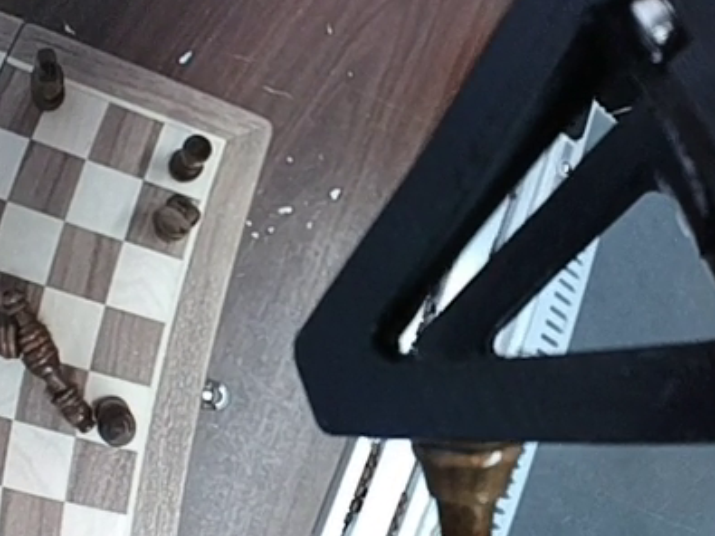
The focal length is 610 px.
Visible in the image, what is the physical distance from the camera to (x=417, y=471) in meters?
0.356

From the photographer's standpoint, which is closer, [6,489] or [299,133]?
[6,489]

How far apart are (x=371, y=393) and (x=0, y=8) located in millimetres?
320

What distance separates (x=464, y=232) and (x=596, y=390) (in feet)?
0.080

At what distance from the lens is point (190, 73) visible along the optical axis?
321 millimetres

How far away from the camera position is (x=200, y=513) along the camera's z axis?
29.4 cm

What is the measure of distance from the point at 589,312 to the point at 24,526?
1.266 feet

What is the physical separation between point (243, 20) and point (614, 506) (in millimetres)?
428

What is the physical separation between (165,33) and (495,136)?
304 millimetres

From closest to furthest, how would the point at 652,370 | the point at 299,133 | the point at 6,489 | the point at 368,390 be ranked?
1. the point at 652,370
2. the point at 368,390
3. the point at 6,489
4. the point at 299,133

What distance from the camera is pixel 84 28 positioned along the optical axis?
0.296 meters

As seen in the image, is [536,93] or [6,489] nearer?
[536,93]

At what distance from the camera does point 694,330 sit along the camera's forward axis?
1.592ft

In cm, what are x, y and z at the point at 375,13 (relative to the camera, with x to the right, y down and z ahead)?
(0.8, -16.7, 38.0)

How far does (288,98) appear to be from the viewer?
34.6 cm

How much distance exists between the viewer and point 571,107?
65mm

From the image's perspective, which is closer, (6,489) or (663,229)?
(6,489)

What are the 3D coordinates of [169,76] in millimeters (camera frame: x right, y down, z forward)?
(-105, -103, 315)

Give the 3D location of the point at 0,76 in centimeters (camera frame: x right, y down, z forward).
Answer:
(-17.4, -8.9, 25.2)

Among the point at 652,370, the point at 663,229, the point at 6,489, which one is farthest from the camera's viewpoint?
the point at 663,229

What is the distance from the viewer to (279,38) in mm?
347

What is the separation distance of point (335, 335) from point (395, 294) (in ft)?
0.037

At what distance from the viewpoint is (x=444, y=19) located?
15.91 inches
